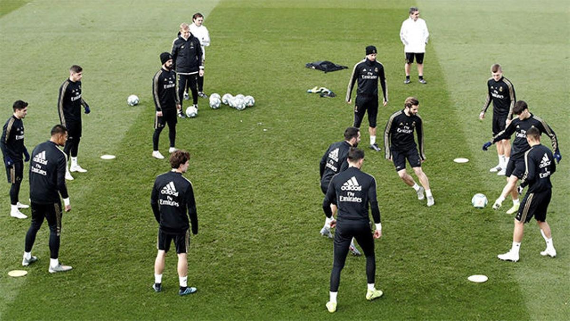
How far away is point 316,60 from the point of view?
28172mm

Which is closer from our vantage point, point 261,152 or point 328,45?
point 261,152

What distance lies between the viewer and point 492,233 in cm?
1445

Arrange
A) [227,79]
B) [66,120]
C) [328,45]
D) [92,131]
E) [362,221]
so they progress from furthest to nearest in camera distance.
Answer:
[328,45] → [227,79] → [92,131] → [66,120] → [362,221]

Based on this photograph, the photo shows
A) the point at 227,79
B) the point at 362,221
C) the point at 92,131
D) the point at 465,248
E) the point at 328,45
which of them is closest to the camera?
the point at 362,221

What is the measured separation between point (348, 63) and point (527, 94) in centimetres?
669

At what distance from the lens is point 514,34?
32469mm

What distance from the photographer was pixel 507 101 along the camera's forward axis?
694 inches

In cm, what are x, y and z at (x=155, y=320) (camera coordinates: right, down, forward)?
(-189, 234, 1159)

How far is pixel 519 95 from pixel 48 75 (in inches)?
597

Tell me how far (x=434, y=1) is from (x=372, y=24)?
6224 mm

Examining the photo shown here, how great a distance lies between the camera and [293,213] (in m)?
15.5

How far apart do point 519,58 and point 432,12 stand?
832 centimetres

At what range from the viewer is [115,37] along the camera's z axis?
105 feet

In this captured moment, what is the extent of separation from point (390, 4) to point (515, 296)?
1096 inches

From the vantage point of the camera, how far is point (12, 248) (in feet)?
45.9

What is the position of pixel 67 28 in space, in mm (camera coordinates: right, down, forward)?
(-9145, -5537, 33312)

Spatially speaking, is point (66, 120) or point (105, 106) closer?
point (66, 120)

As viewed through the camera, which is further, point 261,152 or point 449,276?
point 261,152

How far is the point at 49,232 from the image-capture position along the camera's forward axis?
1463cm

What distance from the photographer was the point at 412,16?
25.2 m

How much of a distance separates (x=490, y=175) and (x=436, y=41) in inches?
579

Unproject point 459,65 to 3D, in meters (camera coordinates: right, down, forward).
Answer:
(6.04, -3.28, 27.45)
